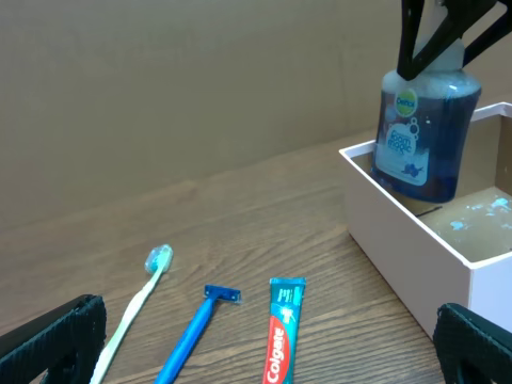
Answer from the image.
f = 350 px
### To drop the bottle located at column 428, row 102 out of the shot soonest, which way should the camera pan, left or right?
Left

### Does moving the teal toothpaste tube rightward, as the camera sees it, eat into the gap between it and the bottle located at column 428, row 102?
Yes

